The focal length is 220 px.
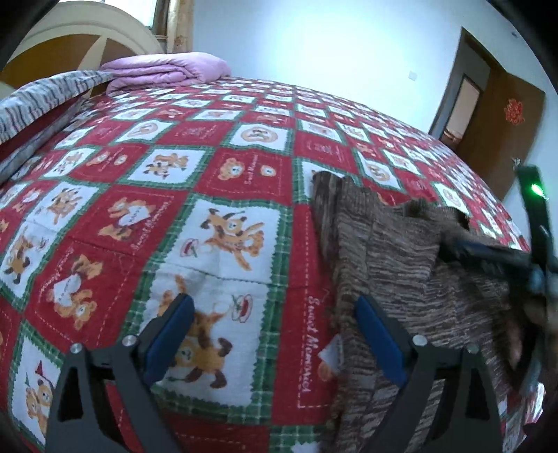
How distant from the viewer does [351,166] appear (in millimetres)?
277

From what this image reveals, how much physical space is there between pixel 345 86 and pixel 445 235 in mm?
1950

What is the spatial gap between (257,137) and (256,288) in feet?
0.74

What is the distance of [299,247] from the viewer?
0.15 meters

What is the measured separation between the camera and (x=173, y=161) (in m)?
0.21

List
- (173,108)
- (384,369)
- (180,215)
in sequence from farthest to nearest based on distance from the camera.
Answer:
(173,108) > (180,215) > (384,369)

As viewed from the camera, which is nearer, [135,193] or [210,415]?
[210,415]

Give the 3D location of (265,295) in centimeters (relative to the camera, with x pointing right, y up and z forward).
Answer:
(-0.4, -3.5, 12.4)

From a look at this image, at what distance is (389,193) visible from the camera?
0.25m

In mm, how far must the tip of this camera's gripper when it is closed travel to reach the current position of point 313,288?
27

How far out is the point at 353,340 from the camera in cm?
10.2

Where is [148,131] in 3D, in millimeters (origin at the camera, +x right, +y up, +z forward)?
(-194, 166, 263)

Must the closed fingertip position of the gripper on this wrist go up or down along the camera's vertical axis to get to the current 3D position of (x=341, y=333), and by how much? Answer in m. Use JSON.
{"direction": "down", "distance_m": 0.019}

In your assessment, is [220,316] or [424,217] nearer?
[220,316]

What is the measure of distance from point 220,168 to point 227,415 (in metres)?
0.21

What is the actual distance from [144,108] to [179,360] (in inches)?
19.62

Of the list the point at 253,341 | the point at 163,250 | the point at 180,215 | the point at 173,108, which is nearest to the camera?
the point at 253,341

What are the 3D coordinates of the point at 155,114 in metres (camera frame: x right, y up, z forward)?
(-0.228, 0.239, 0.319)

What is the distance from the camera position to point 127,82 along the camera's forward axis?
516mm

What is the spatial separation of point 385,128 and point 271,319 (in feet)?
2.33

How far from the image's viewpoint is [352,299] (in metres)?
0.12

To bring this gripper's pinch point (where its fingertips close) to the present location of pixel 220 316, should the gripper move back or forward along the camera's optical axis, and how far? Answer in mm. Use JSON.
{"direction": "back", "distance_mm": 21}

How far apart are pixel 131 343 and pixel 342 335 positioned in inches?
4.11

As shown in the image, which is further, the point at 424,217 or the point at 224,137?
the point at 224,137

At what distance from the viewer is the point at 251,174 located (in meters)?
0.21

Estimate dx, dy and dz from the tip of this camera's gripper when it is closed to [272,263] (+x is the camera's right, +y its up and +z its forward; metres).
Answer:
(0.000, 0.017, 0.010)

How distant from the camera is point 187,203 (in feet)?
0.56
